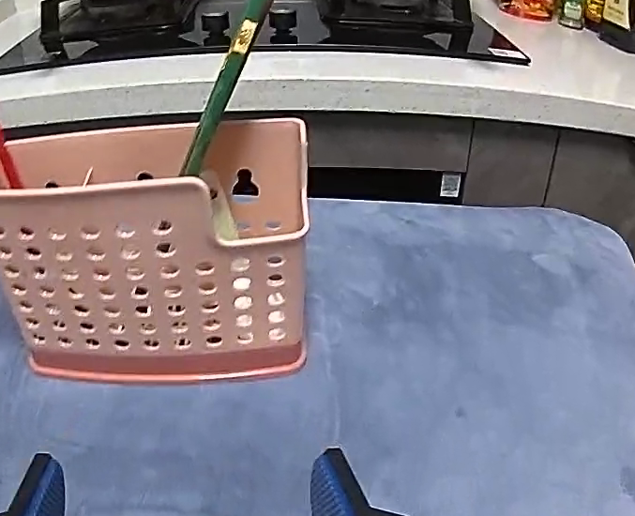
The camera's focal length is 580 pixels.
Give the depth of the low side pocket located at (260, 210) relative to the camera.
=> 35.2 cm
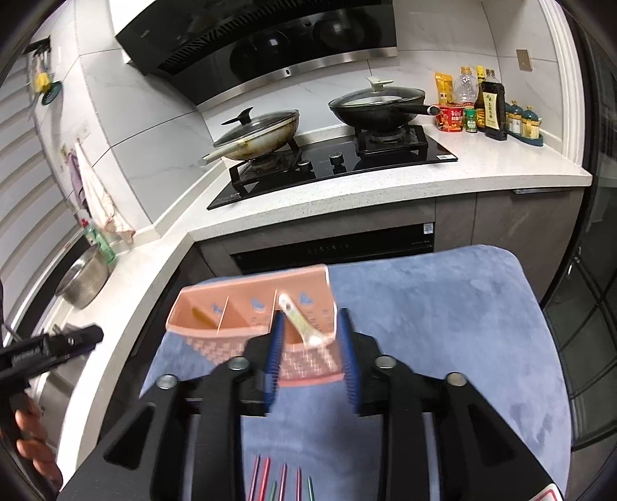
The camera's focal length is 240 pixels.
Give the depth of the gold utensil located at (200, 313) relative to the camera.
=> 28.4 cm
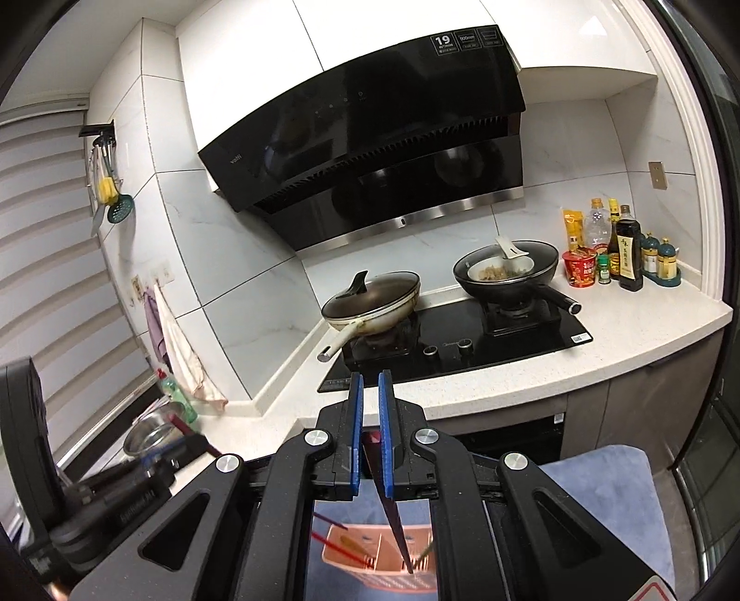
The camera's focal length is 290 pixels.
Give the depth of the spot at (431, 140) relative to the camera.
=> 69.4 cm
